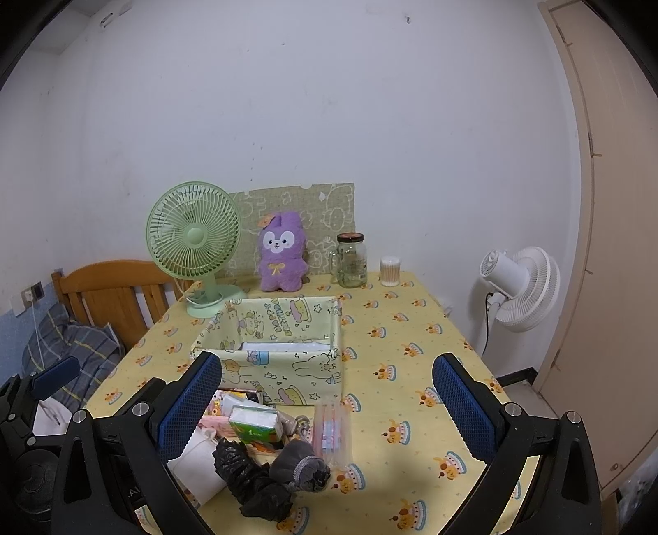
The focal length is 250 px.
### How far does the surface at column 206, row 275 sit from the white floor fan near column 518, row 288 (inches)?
34.3 inches

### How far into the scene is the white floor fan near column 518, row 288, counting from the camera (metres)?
0.617 metres

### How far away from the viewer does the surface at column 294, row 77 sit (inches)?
22.5 inches

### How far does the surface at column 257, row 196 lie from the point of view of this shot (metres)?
0.710 metres

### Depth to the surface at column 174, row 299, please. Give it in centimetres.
81.6 centimetres

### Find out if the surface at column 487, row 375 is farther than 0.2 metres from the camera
Yes

